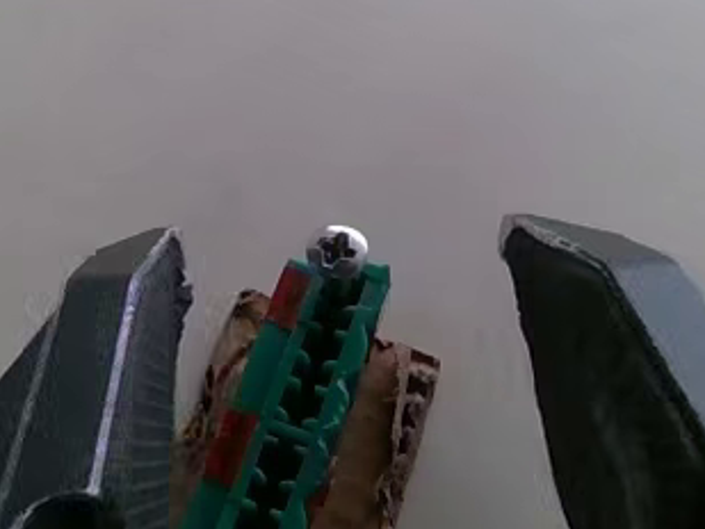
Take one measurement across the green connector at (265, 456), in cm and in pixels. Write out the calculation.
True size ≈ 1.4 cm
Edges: (213, 440), (328, 476)
Size in the image = √((328 - 213)² + (476 - 440)²) = 121 px
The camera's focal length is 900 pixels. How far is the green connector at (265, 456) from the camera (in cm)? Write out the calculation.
Depth = focal length · true size / size in the image = 900 · 1.4 / 121 = 10.4 cm
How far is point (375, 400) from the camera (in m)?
0.113
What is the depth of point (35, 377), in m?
0.070
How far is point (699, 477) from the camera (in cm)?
6.1
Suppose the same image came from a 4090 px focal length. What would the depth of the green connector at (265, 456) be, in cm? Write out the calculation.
Depth = focal length · true size / size in the image = 4090 · 1.4 / 121 = 47.3 cm
